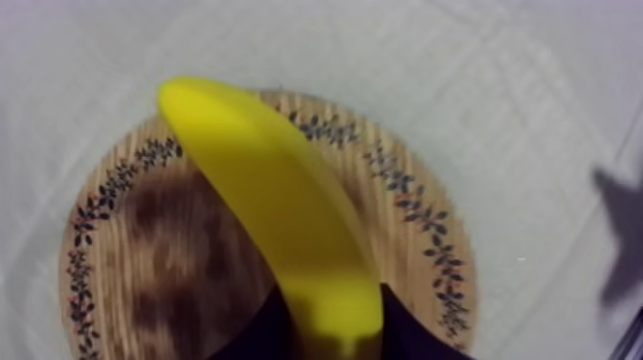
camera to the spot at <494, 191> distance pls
26.0 cm

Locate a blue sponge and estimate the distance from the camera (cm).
I can't find the blue sponge in this picture.

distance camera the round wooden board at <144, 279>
24.3 cm

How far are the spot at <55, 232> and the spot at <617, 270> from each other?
50.8 cm

